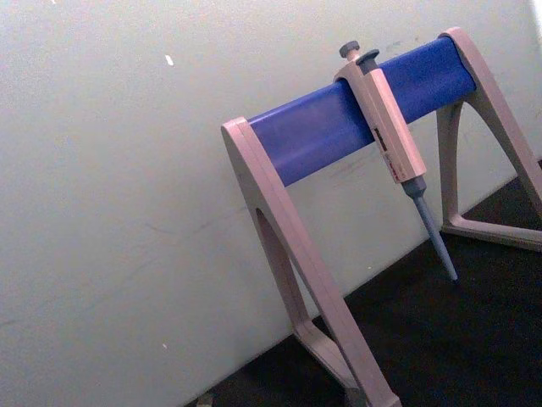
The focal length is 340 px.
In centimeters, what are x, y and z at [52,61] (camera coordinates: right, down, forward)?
(-23.1, -14.3, 34.6)

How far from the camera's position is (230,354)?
447mm

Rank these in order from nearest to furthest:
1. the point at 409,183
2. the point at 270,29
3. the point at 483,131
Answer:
1. the point at 409,183
2. the point at 270,29
3. the point at 483,131

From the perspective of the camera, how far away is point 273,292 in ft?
1.502

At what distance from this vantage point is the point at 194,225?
41.3 cm

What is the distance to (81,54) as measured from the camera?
1.159 feet

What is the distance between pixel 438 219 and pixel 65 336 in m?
0.533

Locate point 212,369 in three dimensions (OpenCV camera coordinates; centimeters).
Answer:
(-7.9, 22.8, 44.3)

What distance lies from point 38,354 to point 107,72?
328 mm

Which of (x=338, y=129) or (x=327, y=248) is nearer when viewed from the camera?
(x=338, y=129)

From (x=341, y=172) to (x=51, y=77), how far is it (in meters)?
0.361

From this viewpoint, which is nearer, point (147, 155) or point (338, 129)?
point (338, 129)

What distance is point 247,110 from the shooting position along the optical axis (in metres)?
0.418

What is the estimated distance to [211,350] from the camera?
0.439m

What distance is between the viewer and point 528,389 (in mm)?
259

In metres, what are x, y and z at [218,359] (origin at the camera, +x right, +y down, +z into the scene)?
(-0.072, 0.214, 0.443)

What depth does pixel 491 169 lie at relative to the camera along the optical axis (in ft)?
1.805

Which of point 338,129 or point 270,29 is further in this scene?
point 270,29

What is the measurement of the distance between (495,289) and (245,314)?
298 mm

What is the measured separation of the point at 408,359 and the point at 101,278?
0.348m

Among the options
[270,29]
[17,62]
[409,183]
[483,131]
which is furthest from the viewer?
[483,131]

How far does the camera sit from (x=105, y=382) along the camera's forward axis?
0.405 metres

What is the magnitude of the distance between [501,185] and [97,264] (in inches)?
24.38
